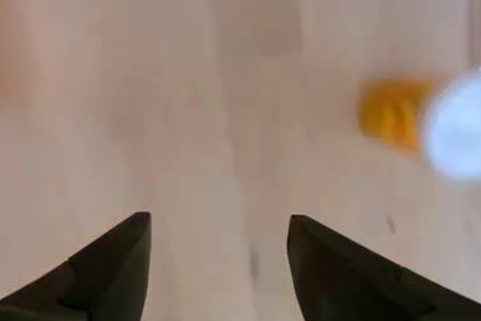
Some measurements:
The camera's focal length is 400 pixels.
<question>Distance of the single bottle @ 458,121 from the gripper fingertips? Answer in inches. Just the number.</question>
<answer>5.0</answer>
